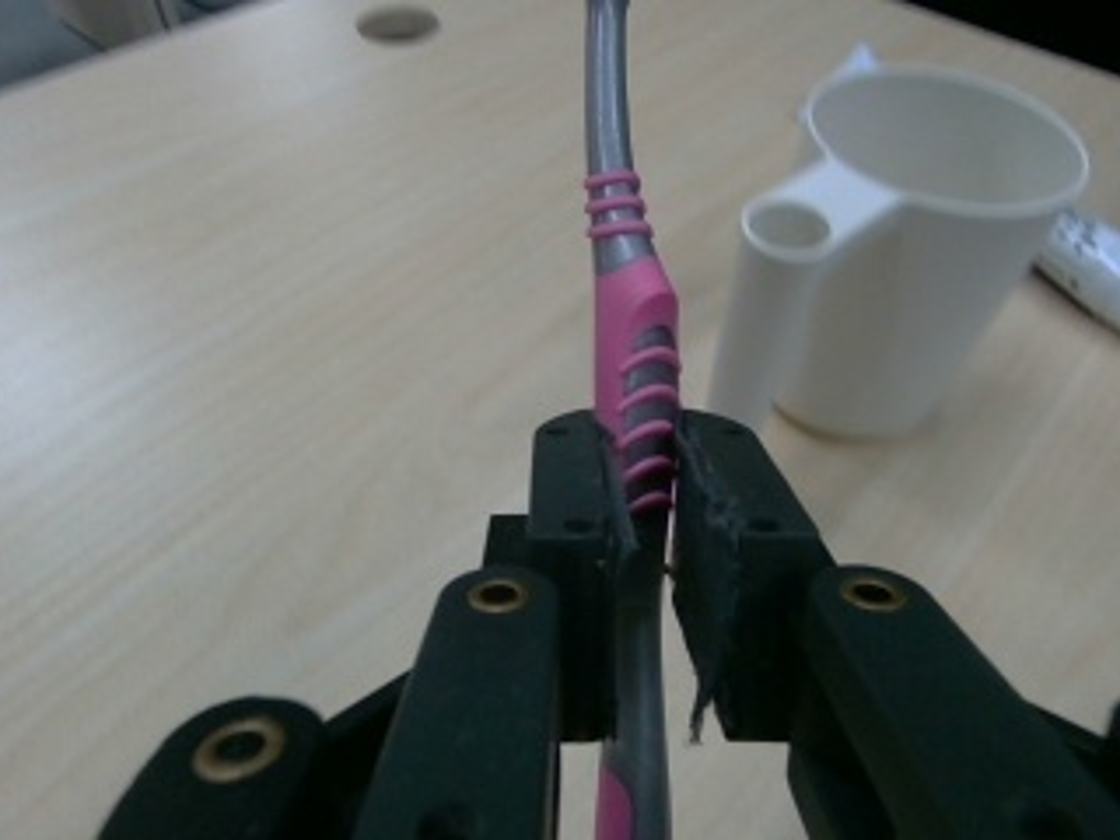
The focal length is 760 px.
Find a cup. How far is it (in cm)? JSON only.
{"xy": [894, 236], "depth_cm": 19.2}
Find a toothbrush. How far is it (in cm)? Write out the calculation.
Position in the image: (635, 358)
Endpoints: (600, 420), (677, 419)
Apparent size = sqrt((677 - 600)^2 + (420 - 419)^2) = 77 px
Actual size ≈ 1.1 cm
Distance = focal length * actual size / apparent size = 760 * 1.1 / 77 = 10.9 cm
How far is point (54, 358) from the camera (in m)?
0.27
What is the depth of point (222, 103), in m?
0.39
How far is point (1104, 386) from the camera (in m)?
0.28
